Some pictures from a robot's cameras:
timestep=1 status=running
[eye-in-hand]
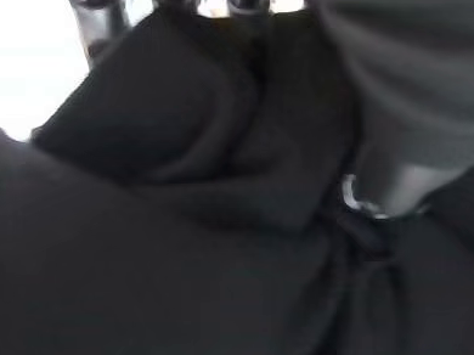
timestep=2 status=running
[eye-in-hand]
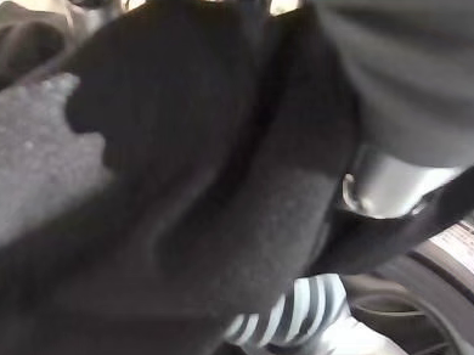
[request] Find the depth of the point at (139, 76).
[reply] ~0.071 m
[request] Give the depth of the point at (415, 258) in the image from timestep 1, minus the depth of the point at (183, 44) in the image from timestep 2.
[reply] 0.026 m
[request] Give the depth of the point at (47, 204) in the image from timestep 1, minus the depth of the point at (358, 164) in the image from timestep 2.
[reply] -0.026 m
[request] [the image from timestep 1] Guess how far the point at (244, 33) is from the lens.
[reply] ~0.081 m
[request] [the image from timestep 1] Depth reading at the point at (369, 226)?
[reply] ~0.094 m
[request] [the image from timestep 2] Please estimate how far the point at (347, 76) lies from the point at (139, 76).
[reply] ~0.038 m
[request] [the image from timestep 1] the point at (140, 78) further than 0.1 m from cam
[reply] Nope
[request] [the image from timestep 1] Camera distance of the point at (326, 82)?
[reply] ~0.076 m
